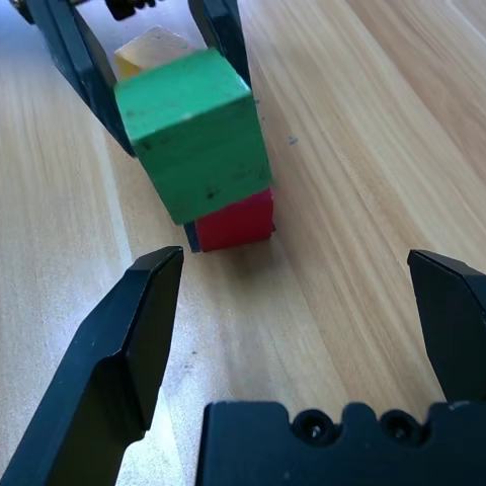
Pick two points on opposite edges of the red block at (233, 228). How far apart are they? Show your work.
Actual size ≈ 4.3 cm
Edges: (199, 243), (273, 211)
Size in pixels = sqrt((273 - 199)^2 + (243 - 211)^2) = 81 px
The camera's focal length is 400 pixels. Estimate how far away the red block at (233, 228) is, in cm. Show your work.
Distance = focal length * actual size / size in pixels = 400 * 4.3 / 81 = 21.2 cm
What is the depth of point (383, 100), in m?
0.280
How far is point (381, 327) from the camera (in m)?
0.200
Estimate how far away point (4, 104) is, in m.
0.266
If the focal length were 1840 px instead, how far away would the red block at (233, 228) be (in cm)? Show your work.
Distance = focal length * actual size / size in pixels = 1840 * 4.3 / 81 = 97.7 cm
